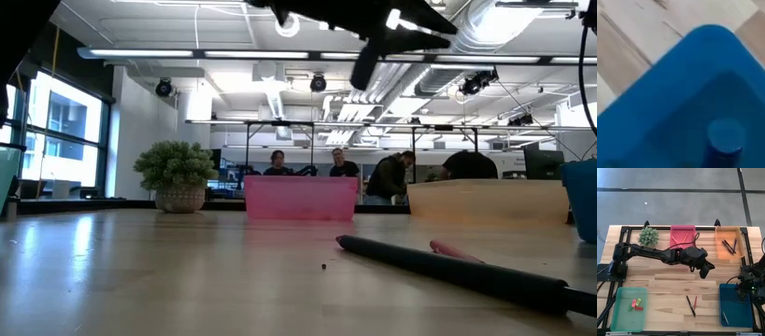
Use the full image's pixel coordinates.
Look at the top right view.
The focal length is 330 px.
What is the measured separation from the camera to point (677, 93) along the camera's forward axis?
24.3cm

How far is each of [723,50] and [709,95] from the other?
44 millimetres

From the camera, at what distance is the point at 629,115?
0.225 metres

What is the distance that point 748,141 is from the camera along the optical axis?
0.784 ft

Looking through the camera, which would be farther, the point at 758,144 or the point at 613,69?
the point at 613,69

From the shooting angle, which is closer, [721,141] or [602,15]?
[721,141]

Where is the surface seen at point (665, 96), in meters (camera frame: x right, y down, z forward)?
(-0.011, 0.009, 0.236)

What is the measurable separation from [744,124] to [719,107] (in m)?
0.023

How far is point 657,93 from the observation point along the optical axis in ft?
0.738

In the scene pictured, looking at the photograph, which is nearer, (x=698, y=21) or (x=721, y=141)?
(x=721, y=141)

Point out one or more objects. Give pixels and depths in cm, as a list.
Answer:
- blue pen (713, 167): 7.3 cm

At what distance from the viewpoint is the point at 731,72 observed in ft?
0.824

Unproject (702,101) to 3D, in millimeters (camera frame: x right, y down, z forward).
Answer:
(17, 14, 254)

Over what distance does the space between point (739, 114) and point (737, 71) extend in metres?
0.033

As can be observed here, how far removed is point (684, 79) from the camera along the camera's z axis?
0.232 meters

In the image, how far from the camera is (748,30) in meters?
0.253

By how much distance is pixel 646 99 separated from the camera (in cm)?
22.2

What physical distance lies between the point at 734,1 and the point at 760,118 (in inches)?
3.65
